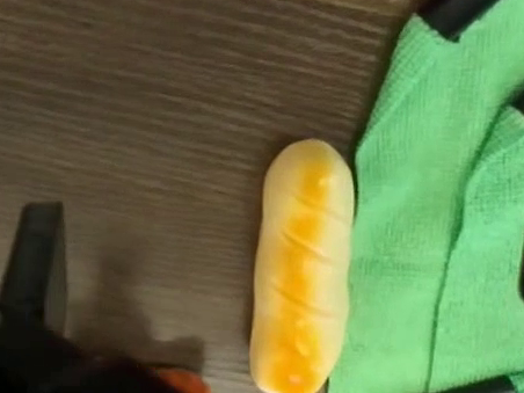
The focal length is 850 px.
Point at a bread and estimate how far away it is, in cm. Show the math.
Location: (301, 270)
Edge pixels: (254, 266), (348, 272)
Apparent size = sqrt((348 - 254)^2 + (272 - 266)^2) = 94 px
Actual size ≈ 3.3 cm
Distance = focal length * actual size / apparent size = 850 * 3.3 / 94 = 29.8 cm
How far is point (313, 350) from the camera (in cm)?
30.0
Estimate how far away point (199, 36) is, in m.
0.28
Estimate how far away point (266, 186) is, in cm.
29.7
